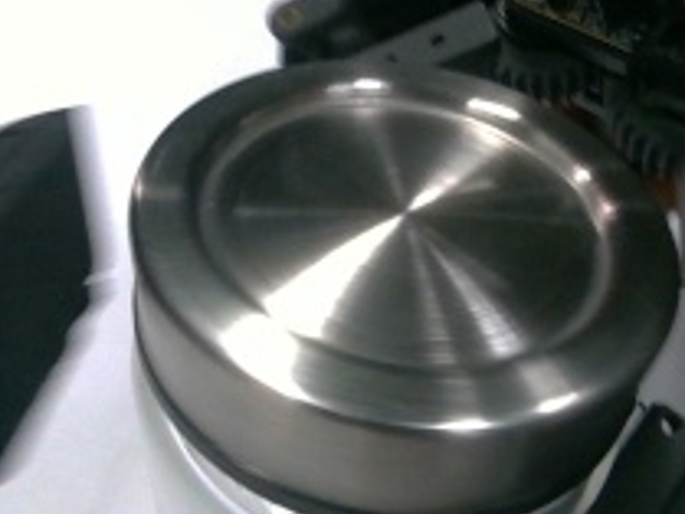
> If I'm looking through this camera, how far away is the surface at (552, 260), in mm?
92 mm
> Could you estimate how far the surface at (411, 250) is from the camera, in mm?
93 mm
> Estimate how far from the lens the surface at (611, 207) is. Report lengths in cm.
9.7 cm
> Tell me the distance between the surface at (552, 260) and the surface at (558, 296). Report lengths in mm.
6 mm
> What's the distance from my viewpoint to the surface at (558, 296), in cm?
8.8 cm
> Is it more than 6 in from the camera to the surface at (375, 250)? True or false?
False
